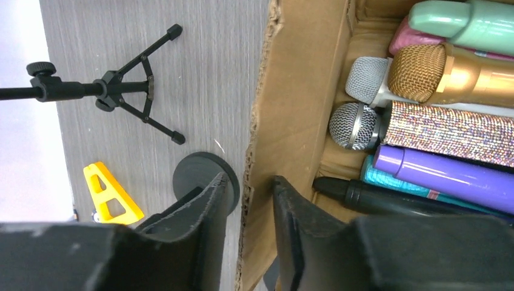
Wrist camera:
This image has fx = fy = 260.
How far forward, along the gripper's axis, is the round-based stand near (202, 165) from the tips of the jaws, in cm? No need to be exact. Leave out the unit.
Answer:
14
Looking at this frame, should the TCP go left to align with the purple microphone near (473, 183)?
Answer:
No
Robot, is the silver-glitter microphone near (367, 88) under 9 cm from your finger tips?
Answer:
No
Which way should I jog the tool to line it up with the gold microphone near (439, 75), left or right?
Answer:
right
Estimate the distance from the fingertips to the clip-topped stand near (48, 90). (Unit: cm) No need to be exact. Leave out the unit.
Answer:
22
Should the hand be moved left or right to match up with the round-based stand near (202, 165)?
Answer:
left
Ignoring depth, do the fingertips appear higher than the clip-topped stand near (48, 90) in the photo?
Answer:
No
